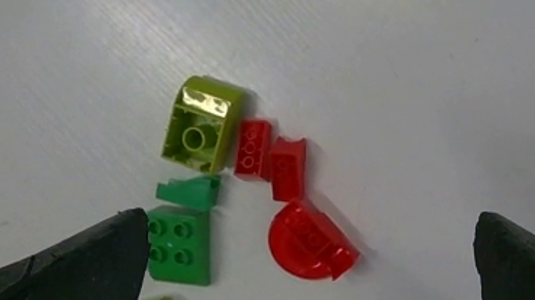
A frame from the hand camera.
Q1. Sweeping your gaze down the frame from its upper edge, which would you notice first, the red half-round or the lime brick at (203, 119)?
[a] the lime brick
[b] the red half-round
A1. a

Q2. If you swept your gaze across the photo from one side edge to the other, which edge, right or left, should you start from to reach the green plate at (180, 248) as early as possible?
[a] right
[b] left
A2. b

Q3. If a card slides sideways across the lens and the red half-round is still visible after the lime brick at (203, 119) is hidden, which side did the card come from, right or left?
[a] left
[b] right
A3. a

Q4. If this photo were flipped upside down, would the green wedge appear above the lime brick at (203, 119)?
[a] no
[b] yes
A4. b

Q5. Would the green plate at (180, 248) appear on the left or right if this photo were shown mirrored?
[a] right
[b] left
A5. a

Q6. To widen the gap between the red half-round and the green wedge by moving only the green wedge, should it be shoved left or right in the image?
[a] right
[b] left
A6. b

